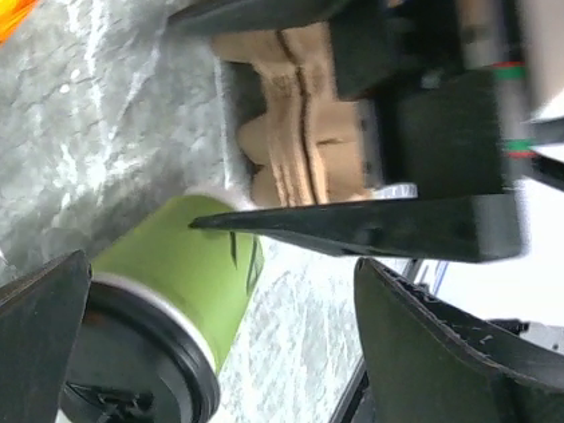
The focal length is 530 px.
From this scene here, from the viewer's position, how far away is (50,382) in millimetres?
118

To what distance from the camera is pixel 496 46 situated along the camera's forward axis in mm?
173

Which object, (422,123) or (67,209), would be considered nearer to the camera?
(422,123)

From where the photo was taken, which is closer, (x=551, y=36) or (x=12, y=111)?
(x=551, y=36)

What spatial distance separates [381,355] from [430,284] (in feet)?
2.144

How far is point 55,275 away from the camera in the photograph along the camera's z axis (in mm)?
121

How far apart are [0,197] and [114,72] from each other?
0.312 ft

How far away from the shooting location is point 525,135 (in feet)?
0.549

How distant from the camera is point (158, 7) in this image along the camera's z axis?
1.012 ft

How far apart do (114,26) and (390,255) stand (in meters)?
0.197

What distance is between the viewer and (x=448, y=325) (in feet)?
0.315

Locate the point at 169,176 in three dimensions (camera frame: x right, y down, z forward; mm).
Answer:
(-69, -22, 316)

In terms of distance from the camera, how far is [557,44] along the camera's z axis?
156 mm

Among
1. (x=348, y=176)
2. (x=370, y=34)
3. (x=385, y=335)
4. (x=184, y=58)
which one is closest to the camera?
(x=385, y=335)

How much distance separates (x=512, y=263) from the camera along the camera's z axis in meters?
0.874

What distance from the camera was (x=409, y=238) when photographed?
18.1cm

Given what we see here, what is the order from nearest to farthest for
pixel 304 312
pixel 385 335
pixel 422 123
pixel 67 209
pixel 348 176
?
pixel 385 335, pixel 422 123, pixel 67 209, pixel 348 176, pixel 304 312

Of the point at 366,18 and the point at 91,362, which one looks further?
the point at 366,18

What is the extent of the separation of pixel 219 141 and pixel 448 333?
28.2 centimetres

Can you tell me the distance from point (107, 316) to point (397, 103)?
0.154 m

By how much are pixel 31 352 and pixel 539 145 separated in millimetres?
202

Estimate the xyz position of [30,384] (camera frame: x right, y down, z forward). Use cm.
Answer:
(-5.3, 3.7, 10.6)

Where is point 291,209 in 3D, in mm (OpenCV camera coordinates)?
(3, -1, 205)
